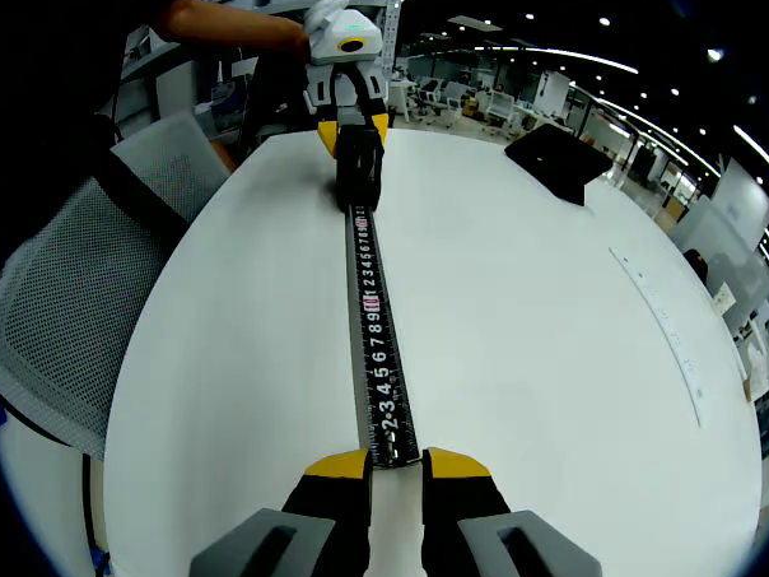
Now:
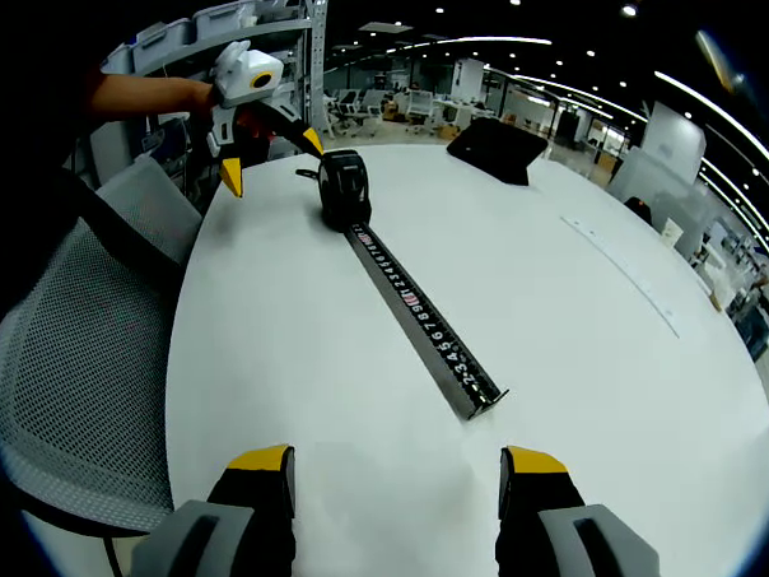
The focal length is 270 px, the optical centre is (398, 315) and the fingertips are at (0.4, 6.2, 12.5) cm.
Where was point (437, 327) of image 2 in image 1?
[384, 347]
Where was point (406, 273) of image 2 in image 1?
[382, 272]
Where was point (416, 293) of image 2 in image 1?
[382, 298]
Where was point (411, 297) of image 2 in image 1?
[374, 301]
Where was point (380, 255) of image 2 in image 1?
[366, 245]
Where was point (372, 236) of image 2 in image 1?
[370, 222]
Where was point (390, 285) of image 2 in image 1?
[356, 282]
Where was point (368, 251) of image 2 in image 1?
[356, 238]
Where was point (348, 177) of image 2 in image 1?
[356, 153]
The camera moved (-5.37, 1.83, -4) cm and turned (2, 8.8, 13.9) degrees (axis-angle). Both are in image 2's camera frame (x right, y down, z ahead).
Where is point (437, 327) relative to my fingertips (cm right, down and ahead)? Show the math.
In image 1: (384, 347)
Lens distortion: small
Corrected for the turn = (384, 347) rotated by (-2, -8.8, -13.9) degrees = (352, 365)
Parallax in x = 352 - 437 = -85 px
Pixels from centre = 352 - 398 = -46 px
Depth = (focal length · move right - pixels from centre · move ahead) / parallax = (270 · (-5.37) - (-46) · (-4)) / (-85) = (-1449.9 - 184) / (-85) = -1633.9 / (-85) = 19.2 cm
Right of the camera = (x - centre x) · depth / focal length = (437 - 398) · 19.2 / 270 = 2.8 cm
Down from the camera = (y - centre y) · depth / focal length = (327 - 315) · 19.2 / 270 = 0.9 cm
From the fingertips = (right, down, depth) - fingertips = (2.8, 0.9, 19.2) - (0.4, 6.2, 12.5) = (2.4, -5.3, 6.7) cm
Between the fingers? no
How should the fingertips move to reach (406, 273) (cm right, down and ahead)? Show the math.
In image 1: (382, 272)
Lens distortion: small
Corrected for the turn = (382, 272) rotated by (-2, -8.8, -13.9) degrees = (331, 291)
Parallax in x = 331 - 406 = -75 px
Pixels from centre = 331 - 398 = -67 px
Depth = (focal length · move right - pixels from centre · move ahead) / parallax = (270 · (-5.37) - (-67) · (-4)) / (-75) = (-1449.9 - 268) / (-75) = -1717.9 / (-75) = 22.9 cm
Right of the camera = (x - centre x) · depth / focal length = (406 - 398) · 22.9 / 270 = 0.7 cm
Down from the camera = (y - centre y) · depth / focal length = (273 - 315) · 22.9 / 270 = -3.6 cm
From the fingertips = (right, down, depth) - fingertips = (0.7, -3.6, 22.9) - (0.4, 6.2, 12.5) = (0.3, -9.8, 10.4) cm
Between the fingers? no
